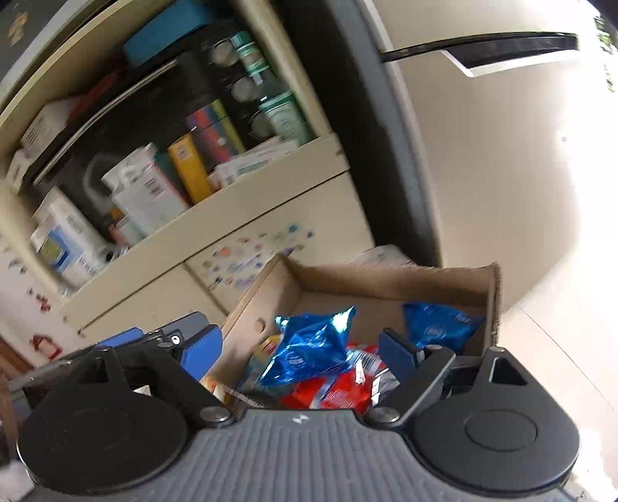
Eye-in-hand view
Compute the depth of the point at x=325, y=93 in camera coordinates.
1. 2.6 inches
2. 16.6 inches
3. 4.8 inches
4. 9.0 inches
2
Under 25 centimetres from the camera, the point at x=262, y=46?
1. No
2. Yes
1
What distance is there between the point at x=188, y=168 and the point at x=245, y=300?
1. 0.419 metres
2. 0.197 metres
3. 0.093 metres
2
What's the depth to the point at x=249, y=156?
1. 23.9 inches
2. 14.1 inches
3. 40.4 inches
2
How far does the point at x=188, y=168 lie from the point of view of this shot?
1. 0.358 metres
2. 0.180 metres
1
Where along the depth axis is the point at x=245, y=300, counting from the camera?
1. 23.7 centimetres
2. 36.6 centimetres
2
